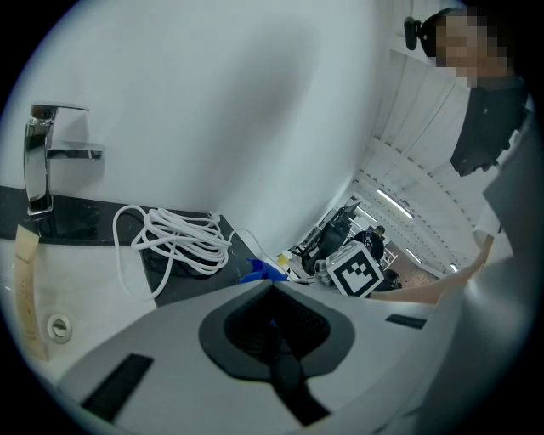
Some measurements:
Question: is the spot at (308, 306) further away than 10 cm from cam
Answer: No

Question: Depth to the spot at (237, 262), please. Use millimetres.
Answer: 479 mm

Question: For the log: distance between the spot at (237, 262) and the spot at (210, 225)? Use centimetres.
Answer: 19.7 cm

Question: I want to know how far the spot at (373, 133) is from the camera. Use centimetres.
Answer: 239.0 cm

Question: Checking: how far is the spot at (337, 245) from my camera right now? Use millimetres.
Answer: 2209 mm

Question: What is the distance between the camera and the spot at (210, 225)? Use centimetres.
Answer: 51.6 cm

